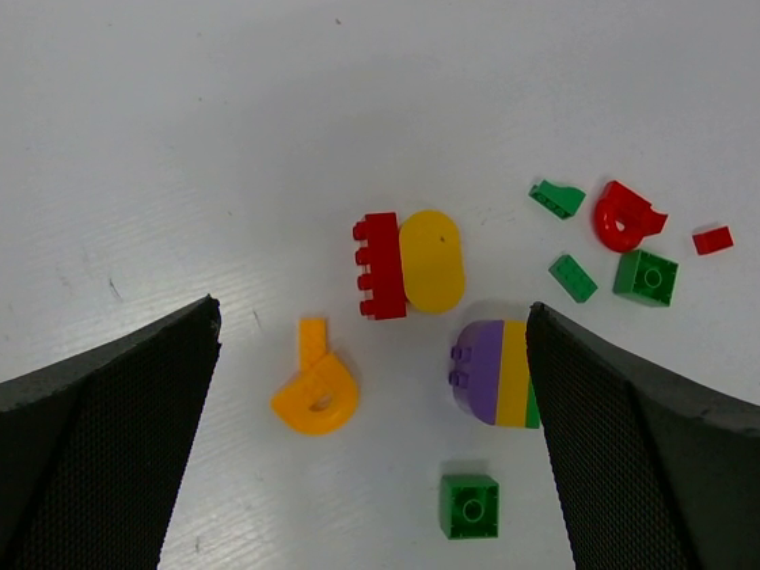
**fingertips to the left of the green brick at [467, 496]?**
yes

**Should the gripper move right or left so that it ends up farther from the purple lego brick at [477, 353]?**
left

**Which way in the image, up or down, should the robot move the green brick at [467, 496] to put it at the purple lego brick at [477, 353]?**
up

